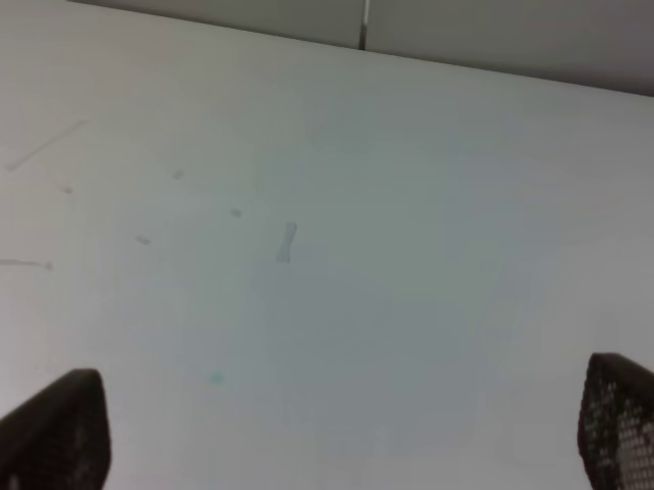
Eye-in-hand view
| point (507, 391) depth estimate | 16.5 inches |
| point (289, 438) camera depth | 15.3 inches |
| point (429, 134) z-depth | 23.5 inches |
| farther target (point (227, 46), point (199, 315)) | point (227, 46) |
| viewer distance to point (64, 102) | 23.4 inches |
